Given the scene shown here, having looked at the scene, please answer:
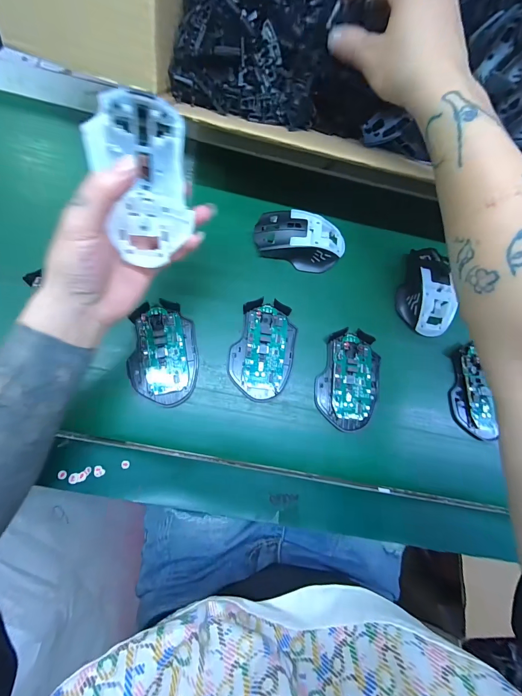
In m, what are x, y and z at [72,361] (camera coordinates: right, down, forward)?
(-0.149, 0.010, 0.247)

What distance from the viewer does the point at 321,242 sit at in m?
0.38

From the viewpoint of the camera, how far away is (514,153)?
218mm

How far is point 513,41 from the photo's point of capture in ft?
1.02

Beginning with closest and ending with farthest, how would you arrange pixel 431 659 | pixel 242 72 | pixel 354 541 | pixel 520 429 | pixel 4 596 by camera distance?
pixel 431 659, pixel 520 429, pixel 242 72, pixel 4 596, pixel 354 541

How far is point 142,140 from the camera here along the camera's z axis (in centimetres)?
23.8

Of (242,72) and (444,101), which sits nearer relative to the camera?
(444,101)

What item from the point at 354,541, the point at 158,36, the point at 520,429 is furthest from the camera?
the point at 354,541

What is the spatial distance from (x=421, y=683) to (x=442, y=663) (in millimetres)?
17

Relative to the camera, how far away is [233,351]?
36.4cm

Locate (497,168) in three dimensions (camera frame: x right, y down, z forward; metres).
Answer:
(0.171, -0.130, 0.220)

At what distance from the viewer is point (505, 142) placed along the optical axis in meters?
0.22

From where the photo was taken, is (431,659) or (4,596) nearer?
(431,659)

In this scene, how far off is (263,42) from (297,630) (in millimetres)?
552

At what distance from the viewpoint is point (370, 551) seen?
43.6cm

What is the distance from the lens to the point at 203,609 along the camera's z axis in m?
0.25

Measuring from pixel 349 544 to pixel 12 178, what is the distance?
0.71m

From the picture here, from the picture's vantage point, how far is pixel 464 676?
16.9 centimetres

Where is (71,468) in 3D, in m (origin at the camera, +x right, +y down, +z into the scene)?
(-0.194, 0.123, 0.321)

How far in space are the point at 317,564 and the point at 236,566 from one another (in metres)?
0.11

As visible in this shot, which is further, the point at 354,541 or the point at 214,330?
the point at 354,541

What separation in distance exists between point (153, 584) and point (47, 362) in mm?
363

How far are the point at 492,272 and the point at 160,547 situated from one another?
0.51m
